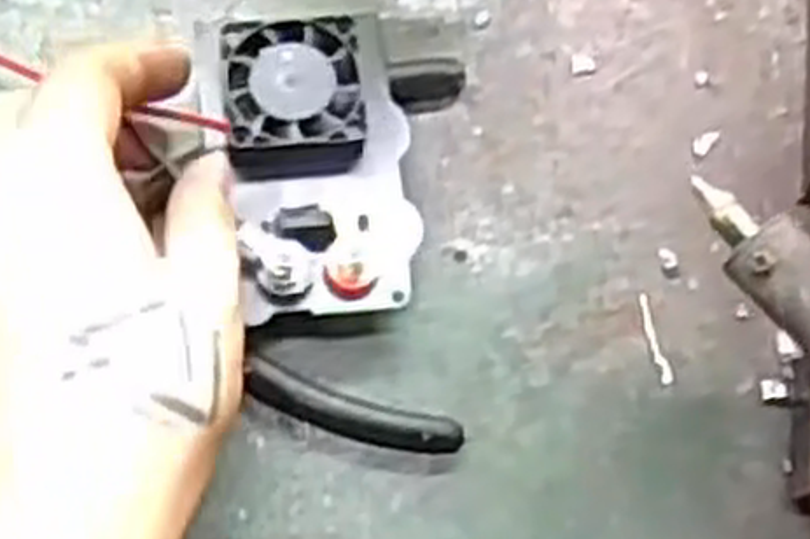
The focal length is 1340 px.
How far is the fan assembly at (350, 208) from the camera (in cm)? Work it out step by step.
Edges: (310, 17), (310, 316)
Physical size ≈ 8.4 cm
Size in pixels = 316 - 17 = 299 px
Depth = focal length × physical size / size in pixels = 1340 × 8.4 / 299 = 37.6 cm
